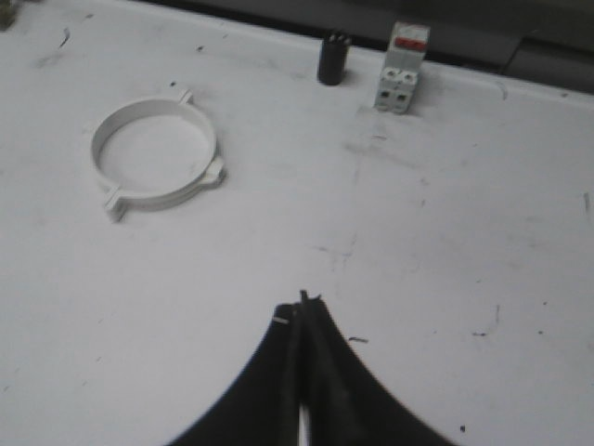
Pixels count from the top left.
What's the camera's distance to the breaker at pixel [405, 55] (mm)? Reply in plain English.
Along the camera's viewing axis, the breaker at pixel [405, 55] is 454 millimeters out.
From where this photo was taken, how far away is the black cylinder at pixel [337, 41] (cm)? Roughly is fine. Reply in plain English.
In this image, the depth of the black cylinder at pixel [337, 41] is roughly 48 centimeters.
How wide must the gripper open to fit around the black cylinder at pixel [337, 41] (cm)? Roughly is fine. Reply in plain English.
The black cylinder at pixel [337, 41] is approximately 3 centimeters in width.
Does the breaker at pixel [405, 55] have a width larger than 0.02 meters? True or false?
true
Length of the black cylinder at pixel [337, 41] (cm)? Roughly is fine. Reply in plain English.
A ruler laid along the black cylinder at pixel [337, 41] would read about 6 centimeters.
